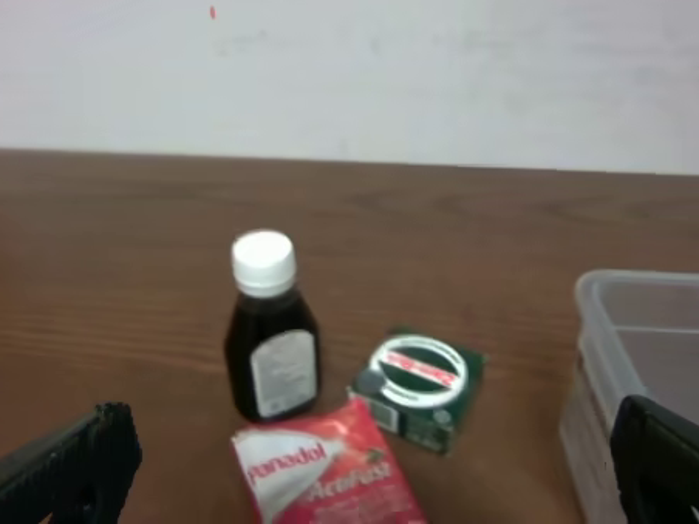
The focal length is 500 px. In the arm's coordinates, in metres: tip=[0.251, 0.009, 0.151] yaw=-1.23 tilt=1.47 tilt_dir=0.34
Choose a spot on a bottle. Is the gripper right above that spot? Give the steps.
Bottle: at (269, 347)
Spot straight below the gripper: below the image
Gap right in the image ≈ -0.043 m
Gap up in the image ≈ 0.129 m
Image right, in the arm's axes = (cos(yaw), sin(yaw)) = (cos(-1.23), sin(-1.23)) = (0.334, -0.942)
Image up, in the arm's axes = (-sin(yaw), cos(yaw)) = (0.942, 0.334)
Move = gap right × image right + gap up × image up = -0.043 × (0.334, -0.942) + 0.129 × (0.942, 0.334) = (0.107, 0.084) m
Target = tip + move = (0.251, 0.009) + (0.107, 0.084) = (0.358, 0.093) m
Distance to move = √(0.107² + 0.084²) = 0.136 m
Lined up (within 0.02 m)? 0.136 ≥ 0.02, so no
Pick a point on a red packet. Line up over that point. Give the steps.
Red packet: at (330, 473)
Spot straight below the gripper: below the image
Gap right in the image ≈ -0.009 m
Gap up in the image ≈ 0.075 m
Image right, in the arm's axes = (cos(yaw), sin(yaw)) = (cos(-1.23), sin(-1.23)) = (0.334, -0.942)
Image up, in the arm's axes = (-sin(yaw), cos(yaw)) = (0.942, 0.334)
Move = gap right × image right + gap up × image up = -0.009 × (0.334, -0.942) + 0.075 × (0.942, 0.334) = (0.068, 0.034) m
Target = tip + move = (0.251, 0.009) + (0.068, 0.034) = (0.319, 0.043) m
Distance to move = √(0.068² + 0.034²) = 0.076 m
Already lined up (within 0.02 m)? 0.076 ≥ 0.02, so no
